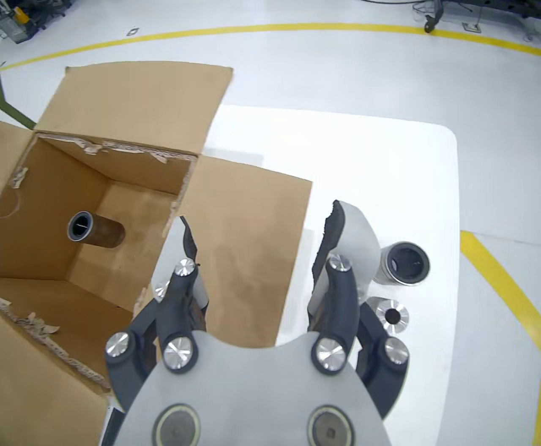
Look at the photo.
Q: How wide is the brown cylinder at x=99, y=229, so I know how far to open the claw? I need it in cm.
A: 4.9 centimetres
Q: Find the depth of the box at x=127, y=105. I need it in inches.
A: 9.5 inches
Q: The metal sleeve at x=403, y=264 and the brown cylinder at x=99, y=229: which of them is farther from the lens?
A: The brown cylinder
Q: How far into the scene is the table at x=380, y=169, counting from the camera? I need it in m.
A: 0.340 metres
